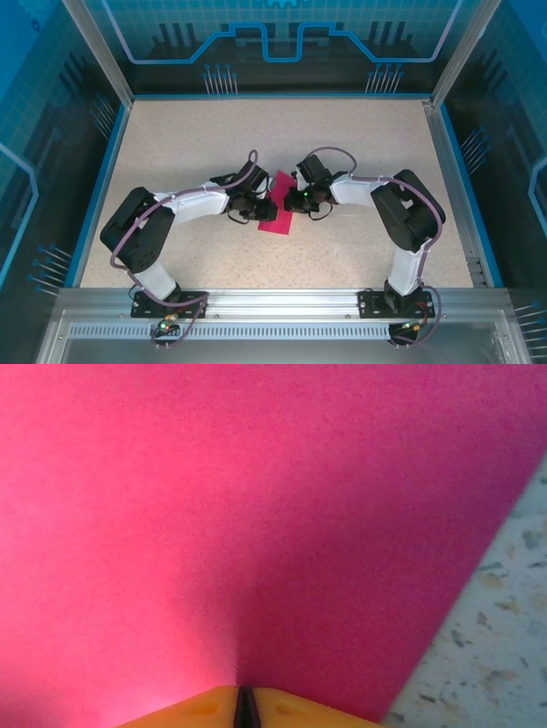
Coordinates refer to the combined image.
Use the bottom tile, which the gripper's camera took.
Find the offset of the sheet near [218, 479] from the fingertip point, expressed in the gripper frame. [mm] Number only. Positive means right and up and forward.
-5, 51, 1
